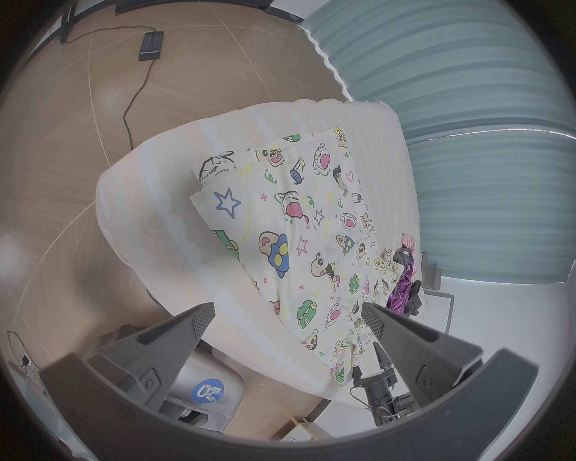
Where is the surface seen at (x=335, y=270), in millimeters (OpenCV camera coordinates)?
(88, 72, 271)

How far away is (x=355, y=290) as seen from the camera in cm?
34.2

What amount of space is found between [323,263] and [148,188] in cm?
23.7

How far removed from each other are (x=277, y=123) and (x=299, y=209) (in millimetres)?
141

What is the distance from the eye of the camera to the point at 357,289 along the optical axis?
0.346 meters

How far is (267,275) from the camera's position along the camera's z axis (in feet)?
0.597

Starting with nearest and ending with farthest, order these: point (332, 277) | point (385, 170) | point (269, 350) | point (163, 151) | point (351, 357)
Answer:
1. point (163, 151)
2. point (269, 350)
3. point (332, 277)
4. point (351, 357)
5. point (385, 170)

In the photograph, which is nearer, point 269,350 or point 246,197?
point 246,197

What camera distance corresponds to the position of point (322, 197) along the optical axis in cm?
25.2

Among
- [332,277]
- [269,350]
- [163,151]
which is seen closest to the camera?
[163,151]

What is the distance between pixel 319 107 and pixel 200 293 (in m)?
0.401

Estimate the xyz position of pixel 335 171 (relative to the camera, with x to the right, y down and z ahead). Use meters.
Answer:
(0.093, -0.114, 0.280)

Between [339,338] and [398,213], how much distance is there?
0.578 m

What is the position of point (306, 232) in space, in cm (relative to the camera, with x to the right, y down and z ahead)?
(2.7, 0.3, 21.4)

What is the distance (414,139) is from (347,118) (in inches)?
49.85

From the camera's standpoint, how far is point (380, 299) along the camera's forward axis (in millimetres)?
427

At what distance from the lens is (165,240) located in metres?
0.124

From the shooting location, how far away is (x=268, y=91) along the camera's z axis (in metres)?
0.671

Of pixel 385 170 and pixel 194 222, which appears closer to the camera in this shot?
pixel 194 222

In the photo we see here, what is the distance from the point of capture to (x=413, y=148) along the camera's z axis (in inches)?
41.47

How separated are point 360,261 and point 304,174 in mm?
256

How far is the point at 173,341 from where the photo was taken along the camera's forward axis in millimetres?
49

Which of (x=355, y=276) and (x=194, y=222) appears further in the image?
(x=355, y=276)
